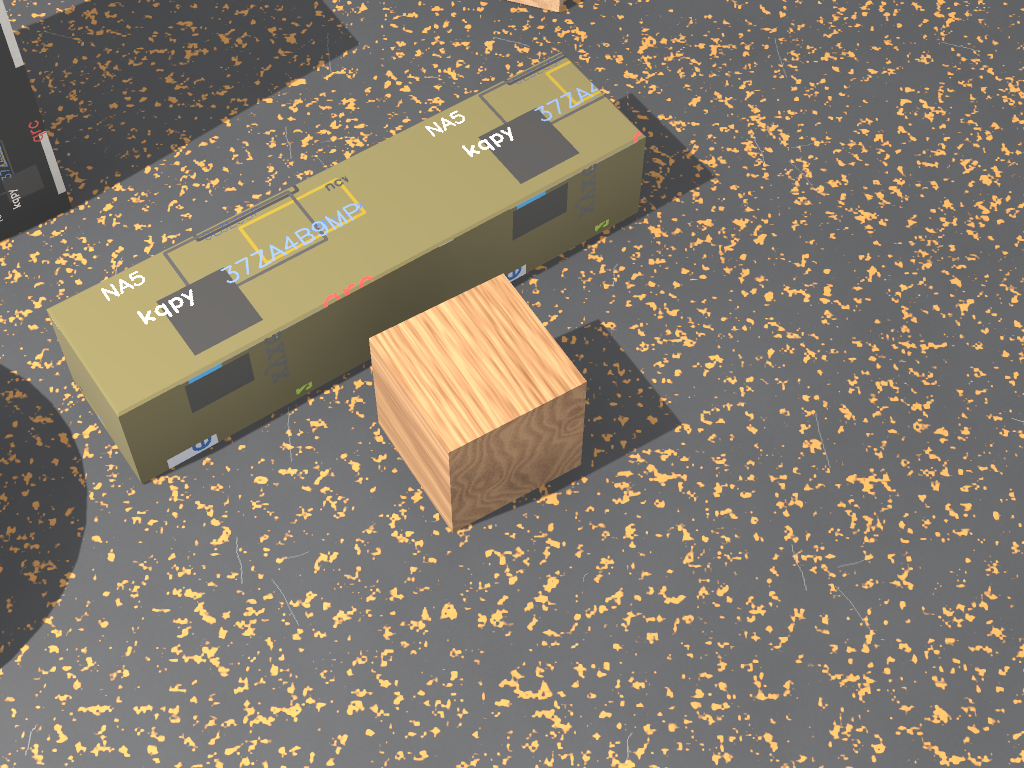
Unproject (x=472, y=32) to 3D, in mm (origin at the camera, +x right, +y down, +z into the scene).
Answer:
(-15, -129, 609)

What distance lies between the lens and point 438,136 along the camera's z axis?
0.528 metres

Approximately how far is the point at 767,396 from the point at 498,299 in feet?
0.315

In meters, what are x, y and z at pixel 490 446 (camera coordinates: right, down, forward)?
(-0.006, 0.018, 0.465)

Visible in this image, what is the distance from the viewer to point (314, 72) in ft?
1.960

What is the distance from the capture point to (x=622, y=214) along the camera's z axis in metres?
0.555

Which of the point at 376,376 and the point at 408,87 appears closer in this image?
the point at 376,376

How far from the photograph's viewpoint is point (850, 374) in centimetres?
52.4

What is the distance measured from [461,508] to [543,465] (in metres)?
0.028

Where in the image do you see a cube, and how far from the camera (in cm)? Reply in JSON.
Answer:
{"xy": [478, 401], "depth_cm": 46.4}

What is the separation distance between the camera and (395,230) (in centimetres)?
50.6

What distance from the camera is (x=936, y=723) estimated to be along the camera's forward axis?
0.459 metres

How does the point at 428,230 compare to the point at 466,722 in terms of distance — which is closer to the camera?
the point at 466,722

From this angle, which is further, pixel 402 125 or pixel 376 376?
pixel 402 125

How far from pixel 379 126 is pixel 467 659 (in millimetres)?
207

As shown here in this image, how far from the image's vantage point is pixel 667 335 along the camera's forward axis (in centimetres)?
53.3

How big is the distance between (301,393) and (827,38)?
0.793 feet

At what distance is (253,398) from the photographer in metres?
0.503
